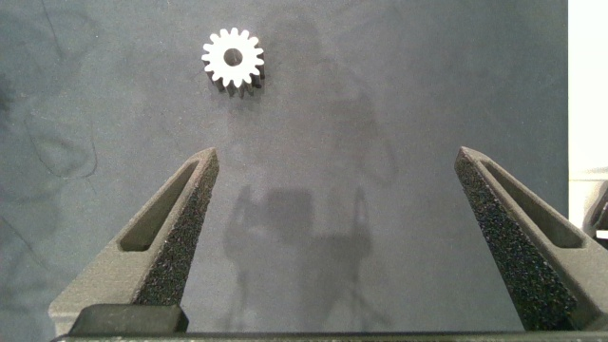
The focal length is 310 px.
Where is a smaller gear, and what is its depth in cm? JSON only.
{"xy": [233, 58], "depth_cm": 26.8}
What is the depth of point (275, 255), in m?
0.277
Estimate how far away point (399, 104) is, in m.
0.300
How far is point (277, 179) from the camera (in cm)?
28.1
